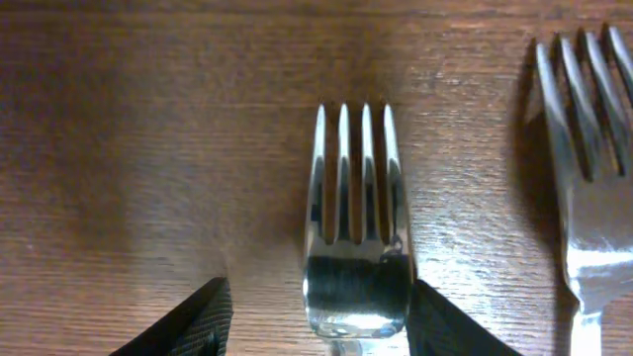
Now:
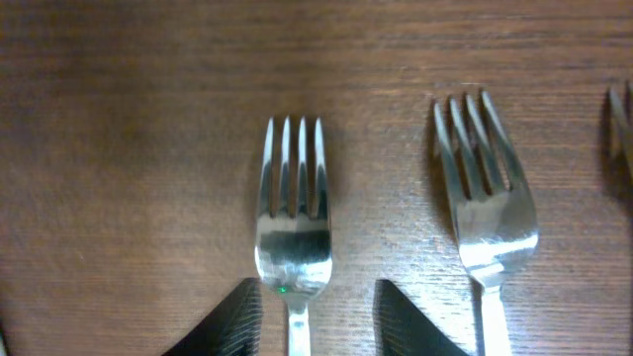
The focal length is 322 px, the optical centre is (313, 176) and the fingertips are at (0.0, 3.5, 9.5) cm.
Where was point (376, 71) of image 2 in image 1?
out of view
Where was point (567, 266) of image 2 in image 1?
out of view
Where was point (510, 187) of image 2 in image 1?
out of view
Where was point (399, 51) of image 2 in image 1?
out of view
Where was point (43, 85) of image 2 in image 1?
out of view
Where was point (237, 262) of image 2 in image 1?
[243, 260]
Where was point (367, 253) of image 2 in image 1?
[419, 254]
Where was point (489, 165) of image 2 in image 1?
[620, 138]
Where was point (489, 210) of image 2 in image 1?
[620, 198]
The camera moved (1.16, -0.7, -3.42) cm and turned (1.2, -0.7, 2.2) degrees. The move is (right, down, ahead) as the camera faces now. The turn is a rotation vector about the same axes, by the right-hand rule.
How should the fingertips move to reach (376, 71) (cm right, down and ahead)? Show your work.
In image 1: out of view, so can't triangulate
Depth ≈ 11.0 cm
Right of the camera = (x - centre x) · depth / focal length = (376 - 313) · 11.0 / 322 = 2.2 cm
Down from the camera = (y - centre y) · depth / focal length = (71 - 176) · 11.0 / 322 = -3.6 cm
Offset = (right, down, depth) - fingertips = (2.2, -3.6, 11.0) - (0.0, 3.5, 9.5) = (2.2, -7.1, 1.5) cm
Between the fingers? no
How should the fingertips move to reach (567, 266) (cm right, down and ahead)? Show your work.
In image 1: out of view, so can't triangulate
Depth ≈ 12.5 cm
Right of the camera = (x - centre x) · depth / focal length = (567 - 313) · 12.5 / 322 = 9.9 cm
Down from the camera = (y - centre y) · depth / focal length = (266 - 176) · 12.5 / 322 = 3.5 cm
Offset = (right, down, depth) - fingertips = (9.9, 3.5, 12.5) - (0.0, 3.5, 9.5) = (9.9, 0.0, 3.0) cm
Between the fingers? no
